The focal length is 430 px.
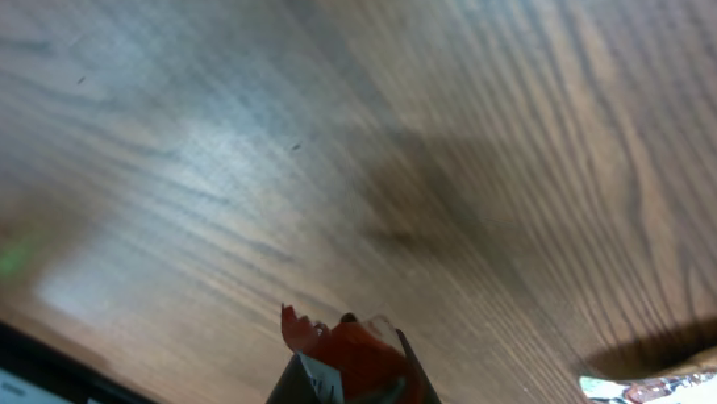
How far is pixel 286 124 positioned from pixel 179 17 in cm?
5.5

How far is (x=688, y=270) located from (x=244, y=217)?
0.23 metres

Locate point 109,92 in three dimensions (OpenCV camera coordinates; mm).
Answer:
(-103, -45, 173)

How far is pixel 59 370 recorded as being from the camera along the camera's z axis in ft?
0.96

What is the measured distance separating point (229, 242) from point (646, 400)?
10.12 inches

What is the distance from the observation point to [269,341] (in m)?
0.27

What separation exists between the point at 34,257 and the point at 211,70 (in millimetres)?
168

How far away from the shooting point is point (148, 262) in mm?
235

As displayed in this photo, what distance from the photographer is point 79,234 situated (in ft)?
0.74

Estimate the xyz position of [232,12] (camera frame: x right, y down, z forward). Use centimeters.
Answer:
(-4.5, -6.8, 15.2)

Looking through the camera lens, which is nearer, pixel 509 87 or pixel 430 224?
pixel 509 87

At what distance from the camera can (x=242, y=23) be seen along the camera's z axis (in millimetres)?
154

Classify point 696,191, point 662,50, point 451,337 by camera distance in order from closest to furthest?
point 662,50 → point 696,191 → point 451,337

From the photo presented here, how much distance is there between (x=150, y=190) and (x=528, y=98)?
17.4cm

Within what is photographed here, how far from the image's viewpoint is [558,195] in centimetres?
19.6

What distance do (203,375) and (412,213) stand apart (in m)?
0.21

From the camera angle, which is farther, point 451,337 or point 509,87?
point 451,337

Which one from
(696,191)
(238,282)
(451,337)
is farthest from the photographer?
(451,337)

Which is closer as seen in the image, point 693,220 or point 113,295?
point 693,220

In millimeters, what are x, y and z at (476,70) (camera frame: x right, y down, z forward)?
(44, -49, 162)

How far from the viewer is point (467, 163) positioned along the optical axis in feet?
0.61

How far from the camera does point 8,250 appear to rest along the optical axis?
0.23 meters

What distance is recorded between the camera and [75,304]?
10.32 inches
